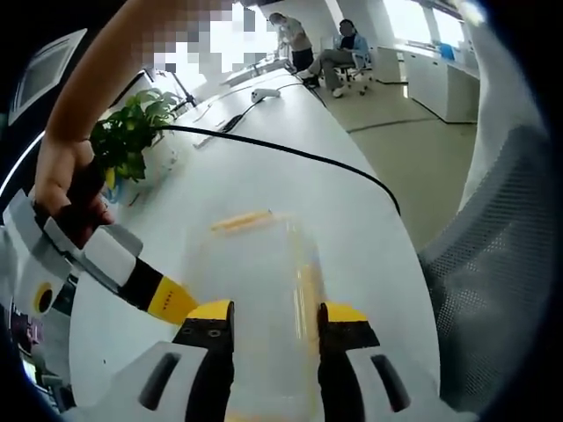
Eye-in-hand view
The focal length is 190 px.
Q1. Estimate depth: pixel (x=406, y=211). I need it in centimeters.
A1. 97.6 cm

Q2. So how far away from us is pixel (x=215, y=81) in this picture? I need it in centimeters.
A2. 335.7 cm

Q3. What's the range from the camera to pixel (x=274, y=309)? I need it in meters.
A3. 0.170 m

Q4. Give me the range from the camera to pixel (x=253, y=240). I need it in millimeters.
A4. 242 mm

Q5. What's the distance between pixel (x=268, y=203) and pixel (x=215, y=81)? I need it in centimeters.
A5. 469.9 cm

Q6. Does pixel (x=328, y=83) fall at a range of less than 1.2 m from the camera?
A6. no

